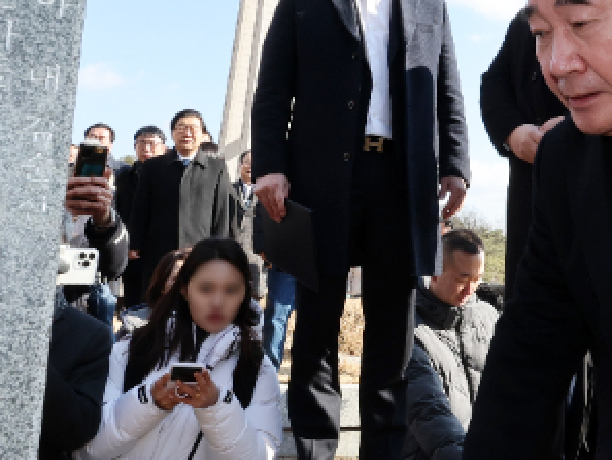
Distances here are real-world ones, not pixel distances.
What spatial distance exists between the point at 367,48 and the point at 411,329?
48.4 inches

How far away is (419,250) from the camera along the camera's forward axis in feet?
12.5

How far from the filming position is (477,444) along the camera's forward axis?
199 centimetres

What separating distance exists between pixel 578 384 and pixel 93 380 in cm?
244

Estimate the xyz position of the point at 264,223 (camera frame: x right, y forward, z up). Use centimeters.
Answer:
(-16, 385, 2)

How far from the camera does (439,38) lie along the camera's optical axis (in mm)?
4148

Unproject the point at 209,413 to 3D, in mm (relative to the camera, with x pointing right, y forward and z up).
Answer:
(-382, 3654, -737)

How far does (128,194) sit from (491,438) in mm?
7086

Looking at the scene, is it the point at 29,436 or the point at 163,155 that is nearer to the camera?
the point at 29,436

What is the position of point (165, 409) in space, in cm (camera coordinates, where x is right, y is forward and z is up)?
(-55, 368, -72)

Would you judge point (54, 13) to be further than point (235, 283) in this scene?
No

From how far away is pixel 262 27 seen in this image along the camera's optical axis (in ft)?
82.5

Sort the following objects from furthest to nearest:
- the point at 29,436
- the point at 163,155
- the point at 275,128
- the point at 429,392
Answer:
the point at 163,155
the point at 429,392
the point at 275,128
the point at 29,436

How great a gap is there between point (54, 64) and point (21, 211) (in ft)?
0.92

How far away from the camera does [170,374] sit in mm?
3505

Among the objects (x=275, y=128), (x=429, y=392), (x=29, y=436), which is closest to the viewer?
(x=29, y=436)

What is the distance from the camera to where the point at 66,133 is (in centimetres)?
172

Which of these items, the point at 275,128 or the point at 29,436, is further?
the point at 275,128

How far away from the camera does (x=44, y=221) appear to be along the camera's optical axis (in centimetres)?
167

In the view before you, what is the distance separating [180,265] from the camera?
4417mm

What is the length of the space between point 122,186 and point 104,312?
8.10ft

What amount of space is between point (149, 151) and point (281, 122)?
5.60 meters

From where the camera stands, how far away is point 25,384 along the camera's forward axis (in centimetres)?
160
